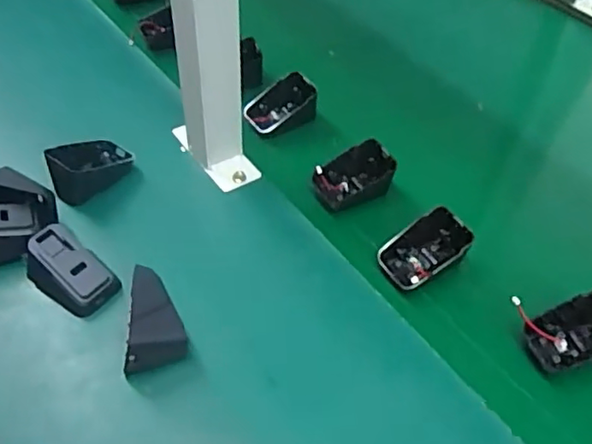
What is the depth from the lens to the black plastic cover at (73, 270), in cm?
45.5
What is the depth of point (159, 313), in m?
0.407
